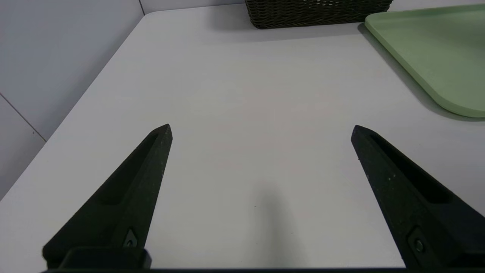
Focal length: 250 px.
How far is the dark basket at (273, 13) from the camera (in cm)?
43.7
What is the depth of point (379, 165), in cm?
9.6
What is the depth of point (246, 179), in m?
0.216
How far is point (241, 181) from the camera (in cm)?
21.6
